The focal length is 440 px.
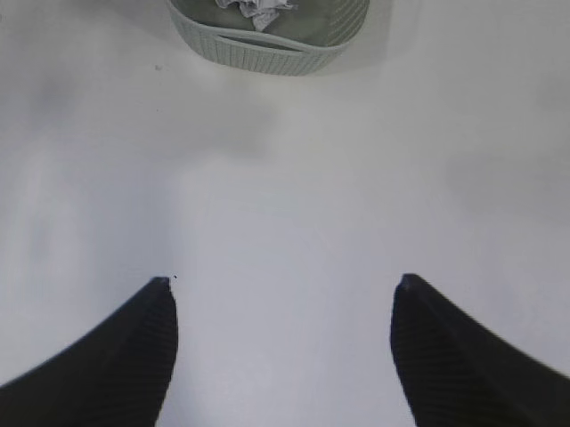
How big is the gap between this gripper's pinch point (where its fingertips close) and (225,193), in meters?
0.267

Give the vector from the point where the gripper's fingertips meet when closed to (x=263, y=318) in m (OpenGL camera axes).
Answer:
(-0.019, -0.079, -0.255)

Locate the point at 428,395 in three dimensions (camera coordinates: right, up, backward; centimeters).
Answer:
(3.1, -4.3, -9.5)

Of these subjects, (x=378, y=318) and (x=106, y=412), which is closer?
(x=106, y=412)

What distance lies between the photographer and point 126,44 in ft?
1.250

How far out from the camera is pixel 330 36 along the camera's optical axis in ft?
1.305

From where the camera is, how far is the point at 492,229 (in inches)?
16.38

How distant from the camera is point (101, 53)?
377mm

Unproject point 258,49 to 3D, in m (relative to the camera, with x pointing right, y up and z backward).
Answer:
(-0.020, 0.107, -0.318)

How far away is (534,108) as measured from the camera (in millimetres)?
435

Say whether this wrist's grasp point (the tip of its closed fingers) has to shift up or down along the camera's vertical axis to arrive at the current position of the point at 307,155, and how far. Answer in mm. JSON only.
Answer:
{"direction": "up", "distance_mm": 63}

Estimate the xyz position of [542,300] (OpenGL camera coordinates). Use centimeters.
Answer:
(24.1, -9.8, -41.6)

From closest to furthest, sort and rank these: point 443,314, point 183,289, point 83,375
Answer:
point 83,375 → point 443,314 → point 183,289

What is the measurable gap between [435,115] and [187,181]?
241 millimetres

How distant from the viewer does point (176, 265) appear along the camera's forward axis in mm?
369

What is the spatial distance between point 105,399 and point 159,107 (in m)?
0.334

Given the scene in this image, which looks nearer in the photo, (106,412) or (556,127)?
(106,412)

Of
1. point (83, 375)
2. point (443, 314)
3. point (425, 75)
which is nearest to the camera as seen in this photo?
point (83, 375)

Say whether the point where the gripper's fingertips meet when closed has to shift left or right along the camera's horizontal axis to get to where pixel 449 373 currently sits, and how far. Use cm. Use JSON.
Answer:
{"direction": "right", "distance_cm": 3.2}

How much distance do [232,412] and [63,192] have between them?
0.229 m

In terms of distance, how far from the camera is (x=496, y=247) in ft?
1.360

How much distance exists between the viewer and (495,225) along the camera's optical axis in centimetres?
41.7

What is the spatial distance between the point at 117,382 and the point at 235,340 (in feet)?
0.996

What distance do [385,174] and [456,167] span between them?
7.1 cm

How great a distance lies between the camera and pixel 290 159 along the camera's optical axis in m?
0.393

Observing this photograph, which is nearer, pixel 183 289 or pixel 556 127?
pixel 183 289

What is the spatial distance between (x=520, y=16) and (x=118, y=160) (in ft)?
1.351
